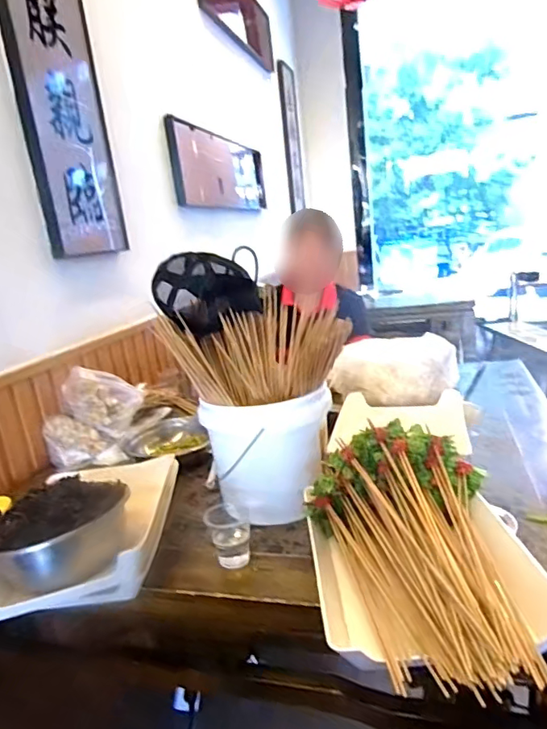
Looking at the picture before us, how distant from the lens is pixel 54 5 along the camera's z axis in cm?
128.3

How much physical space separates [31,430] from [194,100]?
6.450 feet

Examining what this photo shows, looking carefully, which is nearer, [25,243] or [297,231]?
[25,243]

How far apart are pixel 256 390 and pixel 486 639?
0.481m

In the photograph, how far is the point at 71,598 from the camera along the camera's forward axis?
0.627m

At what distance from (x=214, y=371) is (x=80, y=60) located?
107.4cm

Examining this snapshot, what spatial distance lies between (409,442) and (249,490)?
0.245m

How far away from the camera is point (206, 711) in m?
1.258

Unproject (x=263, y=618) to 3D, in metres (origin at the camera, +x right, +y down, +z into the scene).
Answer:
(-0.013, 0.336, 0.655)

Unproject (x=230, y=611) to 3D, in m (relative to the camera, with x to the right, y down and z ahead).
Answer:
(-0.057, 0.333, 0.666)

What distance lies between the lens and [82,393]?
1.215 m

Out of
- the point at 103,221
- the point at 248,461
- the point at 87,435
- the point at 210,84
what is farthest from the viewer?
the point at 210,84

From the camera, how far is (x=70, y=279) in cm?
139.6

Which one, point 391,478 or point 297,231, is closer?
point 391,478

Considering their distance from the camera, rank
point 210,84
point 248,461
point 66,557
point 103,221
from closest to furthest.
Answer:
point 66,557 < point 248,461 < point 103,221 < point 210,84

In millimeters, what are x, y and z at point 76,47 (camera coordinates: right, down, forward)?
(-507, -803, 1346)

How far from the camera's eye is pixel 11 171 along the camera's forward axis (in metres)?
1.190

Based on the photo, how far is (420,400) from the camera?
1146mm

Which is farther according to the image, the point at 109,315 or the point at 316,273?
the point at 316,273

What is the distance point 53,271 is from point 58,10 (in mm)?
629

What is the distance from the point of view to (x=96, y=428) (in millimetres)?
1217

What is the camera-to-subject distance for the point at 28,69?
3.979 ft

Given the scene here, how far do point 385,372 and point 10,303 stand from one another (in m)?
0.951
